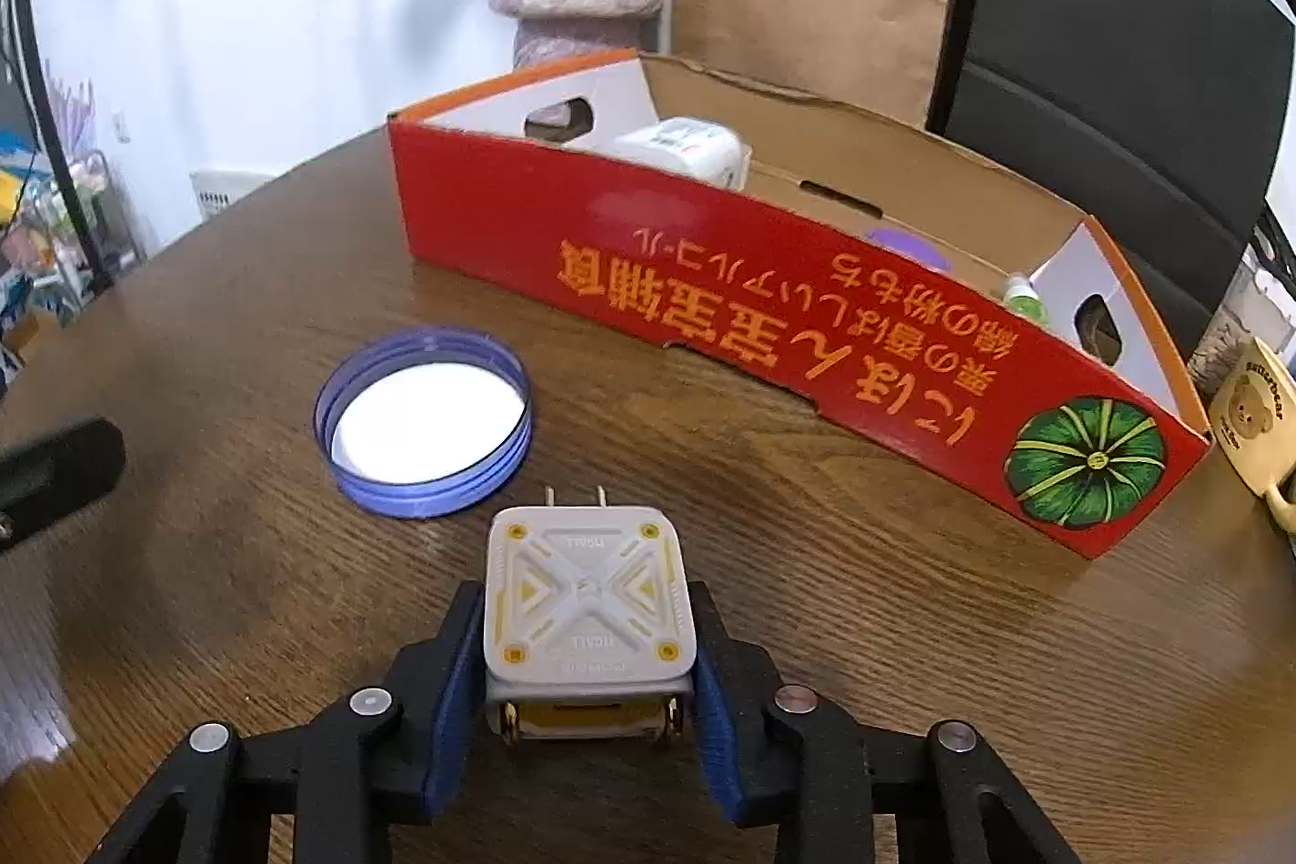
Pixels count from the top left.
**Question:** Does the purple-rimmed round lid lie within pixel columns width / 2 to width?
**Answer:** no

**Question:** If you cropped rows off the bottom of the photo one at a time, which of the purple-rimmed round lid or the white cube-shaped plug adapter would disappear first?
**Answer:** the white cube-shaped plug adapter

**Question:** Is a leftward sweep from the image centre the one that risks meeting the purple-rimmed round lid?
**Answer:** yes

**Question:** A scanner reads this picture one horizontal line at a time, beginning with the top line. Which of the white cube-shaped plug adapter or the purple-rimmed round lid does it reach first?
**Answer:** the purple-rimmed round lid

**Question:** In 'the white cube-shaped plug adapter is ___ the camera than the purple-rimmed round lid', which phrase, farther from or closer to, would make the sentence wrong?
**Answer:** farther from

